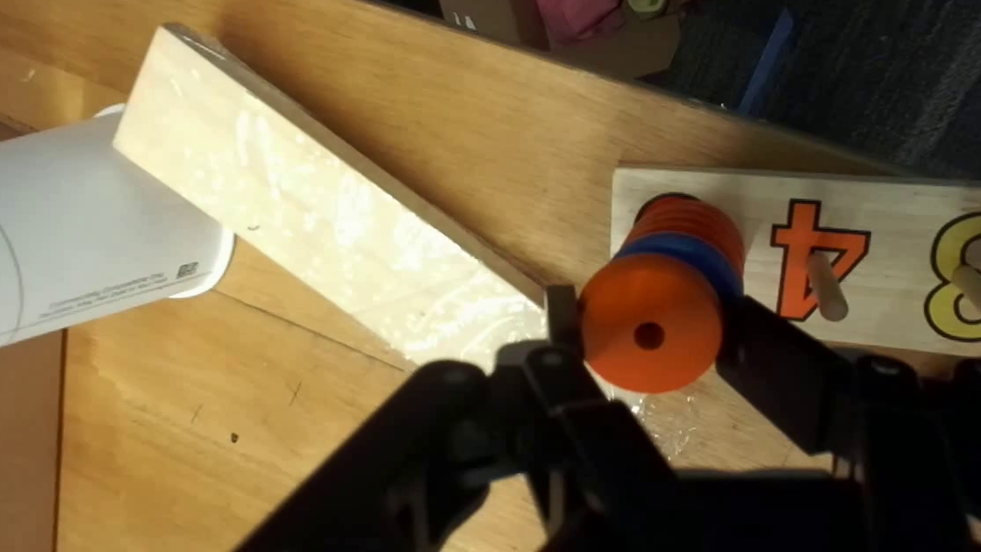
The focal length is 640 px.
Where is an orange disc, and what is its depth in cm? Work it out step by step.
Location: (654, 292)
Endpoints: (651, 254), (651, 392)
Apparent size = 392 − 254 = 138 px
Real size ≈ 3.5 cm
Depth = focal length × real size ÷ apparent size = 640 × 3.5 ÷ 138 = 16.2 cm
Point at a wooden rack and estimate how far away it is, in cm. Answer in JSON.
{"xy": [894, 194], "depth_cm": 19.3}
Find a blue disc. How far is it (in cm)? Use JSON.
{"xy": [687, 252], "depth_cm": 16.8}
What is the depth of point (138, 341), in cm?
32.0
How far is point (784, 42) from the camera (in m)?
0.971
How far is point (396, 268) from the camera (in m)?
0.234
